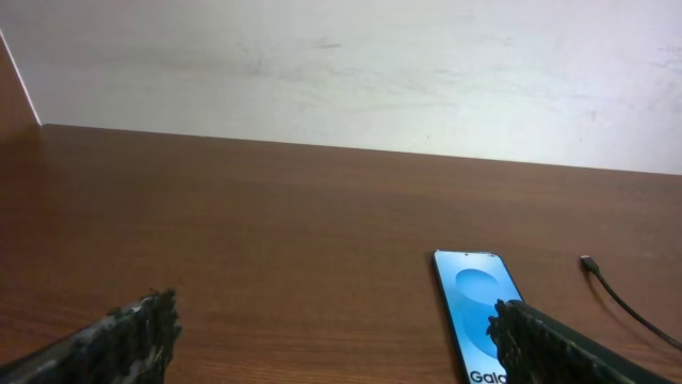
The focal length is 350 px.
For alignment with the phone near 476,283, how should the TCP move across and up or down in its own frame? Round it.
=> 13 cm to the right, then 16 cm down.
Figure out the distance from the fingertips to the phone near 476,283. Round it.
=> 29 cm.
